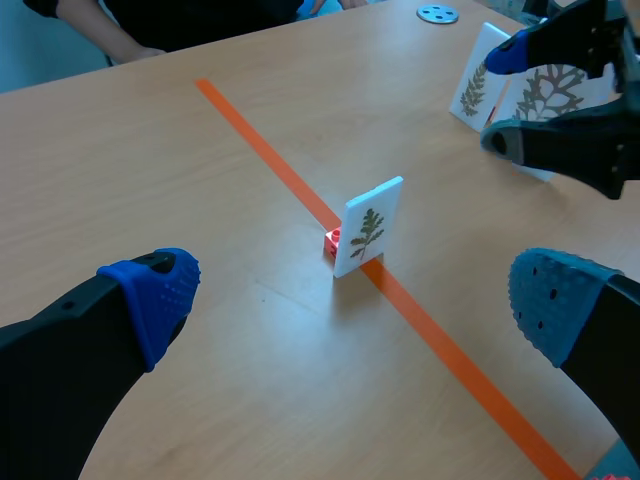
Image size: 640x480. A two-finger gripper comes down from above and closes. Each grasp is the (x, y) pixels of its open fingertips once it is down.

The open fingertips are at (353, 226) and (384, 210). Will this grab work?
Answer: No

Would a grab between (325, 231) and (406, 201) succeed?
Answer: Yes

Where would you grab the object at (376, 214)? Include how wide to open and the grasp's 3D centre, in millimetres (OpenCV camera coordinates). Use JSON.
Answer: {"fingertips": [[335, 238], [400, 200]], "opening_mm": 73, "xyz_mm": [37, -24, 321]}

